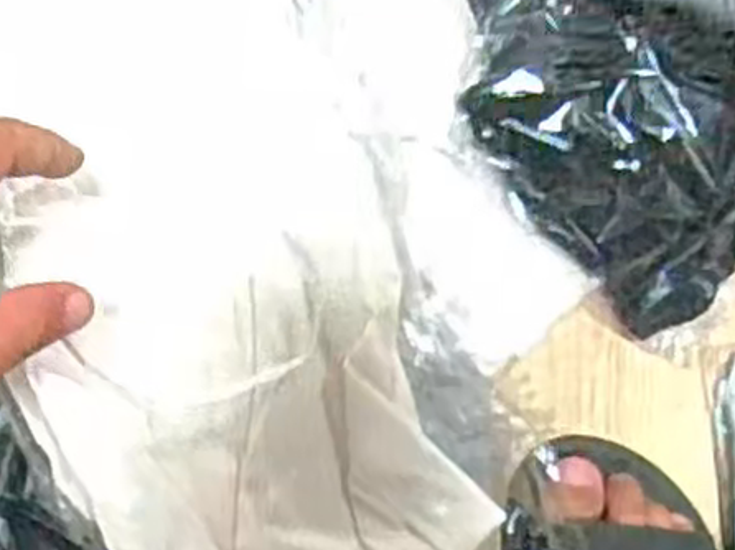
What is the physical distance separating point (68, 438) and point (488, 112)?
267 millimetres

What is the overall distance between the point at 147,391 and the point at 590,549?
0.828ft

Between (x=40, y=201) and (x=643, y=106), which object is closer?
(x=40, y=201)

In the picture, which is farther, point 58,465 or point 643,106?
point 643,106

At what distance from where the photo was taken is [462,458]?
57.2cm

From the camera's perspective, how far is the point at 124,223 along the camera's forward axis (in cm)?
50.1

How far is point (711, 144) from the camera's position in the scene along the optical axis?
58.9 cm

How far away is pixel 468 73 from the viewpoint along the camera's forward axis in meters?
0.598

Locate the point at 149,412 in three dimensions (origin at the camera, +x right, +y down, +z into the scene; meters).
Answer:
(-0.098, 0.062, 0.506)

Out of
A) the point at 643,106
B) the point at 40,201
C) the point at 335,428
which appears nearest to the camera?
the point at 40,201

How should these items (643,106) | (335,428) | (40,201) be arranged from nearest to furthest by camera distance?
1. (40,201)
2. (335,428)
3. (643,106)

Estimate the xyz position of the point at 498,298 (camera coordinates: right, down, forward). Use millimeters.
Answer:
(68, 13, 628)

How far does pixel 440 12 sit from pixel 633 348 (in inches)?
8.29

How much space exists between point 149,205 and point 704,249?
287 mm

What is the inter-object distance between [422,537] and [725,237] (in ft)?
0.719

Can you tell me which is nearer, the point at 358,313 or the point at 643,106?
the point at 358,313

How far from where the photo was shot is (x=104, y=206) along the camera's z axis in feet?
1.624

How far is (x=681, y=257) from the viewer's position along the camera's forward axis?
61.3cm

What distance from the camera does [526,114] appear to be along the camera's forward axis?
59.7 centimetres

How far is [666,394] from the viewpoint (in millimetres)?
644

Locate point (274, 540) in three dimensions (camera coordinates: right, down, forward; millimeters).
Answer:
(-44, 127, 538)

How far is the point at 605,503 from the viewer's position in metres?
0.614

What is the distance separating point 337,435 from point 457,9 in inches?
8.67
